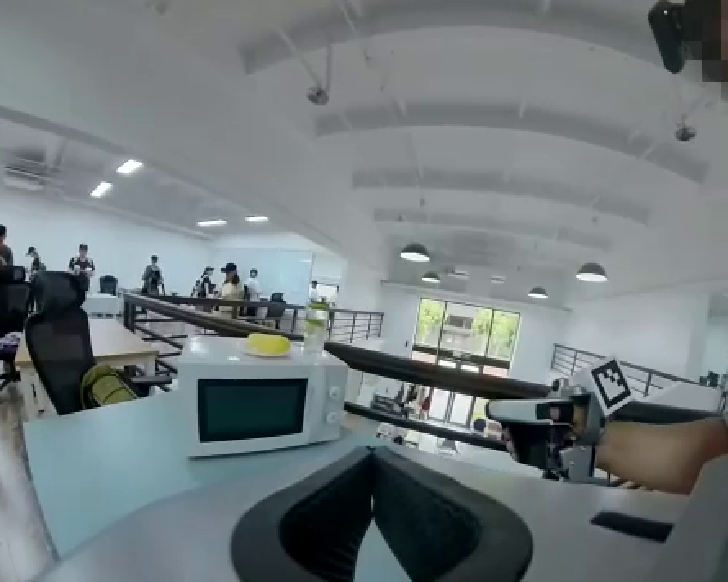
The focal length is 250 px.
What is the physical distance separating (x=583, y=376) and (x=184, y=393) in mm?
714

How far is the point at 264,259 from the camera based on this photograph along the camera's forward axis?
605.5 centimetres

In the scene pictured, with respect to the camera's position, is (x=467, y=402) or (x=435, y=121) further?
(x=467, y=402)

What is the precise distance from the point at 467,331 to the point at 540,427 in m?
6.987

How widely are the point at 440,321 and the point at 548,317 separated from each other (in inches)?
123.27

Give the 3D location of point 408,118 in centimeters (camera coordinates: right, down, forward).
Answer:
(57.9, -235.7, 306.9)

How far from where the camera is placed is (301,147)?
3.525 meters

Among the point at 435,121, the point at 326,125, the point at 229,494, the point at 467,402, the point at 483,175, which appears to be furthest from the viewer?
the point at 467,402

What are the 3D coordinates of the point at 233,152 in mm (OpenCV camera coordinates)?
(-1424, -1565, 2449)

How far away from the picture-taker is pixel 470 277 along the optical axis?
21.037 feet

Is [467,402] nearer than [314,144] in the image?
No

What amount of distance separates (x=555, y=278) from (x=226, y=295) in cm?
753.4

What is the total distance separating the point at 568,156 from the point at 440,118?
6.226 feet

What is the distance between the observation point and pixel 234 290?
3.460 m

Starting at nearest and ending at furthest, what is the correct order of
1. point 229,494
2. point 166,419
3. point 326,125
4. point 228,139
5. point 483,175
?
point 229,494 < point 166,419 < point 228,139 < point 326,125 < point 483,175

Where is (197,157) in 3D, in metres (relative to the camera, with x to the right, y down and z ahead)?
(-1.599, -1.346, 2.062)

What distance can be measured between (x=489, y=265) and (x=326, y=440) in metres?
6.695

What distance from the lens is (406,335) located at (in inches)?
273.69

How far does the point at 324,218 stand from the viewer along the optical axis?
4.354 meters

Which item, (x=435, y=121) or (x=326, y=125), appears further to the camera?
(x=326, y=125)

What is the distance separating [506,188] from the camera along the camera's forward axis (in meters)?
3.910

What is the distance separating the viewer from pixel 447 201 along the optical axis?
15.730 feet

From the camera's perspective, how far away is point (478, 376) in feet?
2.444
